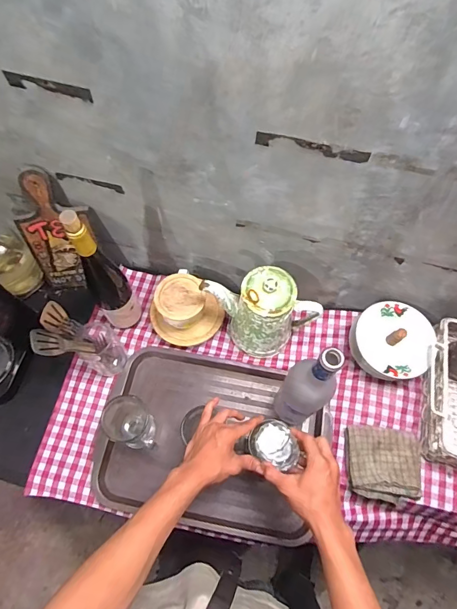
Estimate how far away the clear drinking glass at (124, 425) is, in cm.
69.4
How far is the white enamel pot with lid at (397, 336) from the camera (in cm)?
73.6
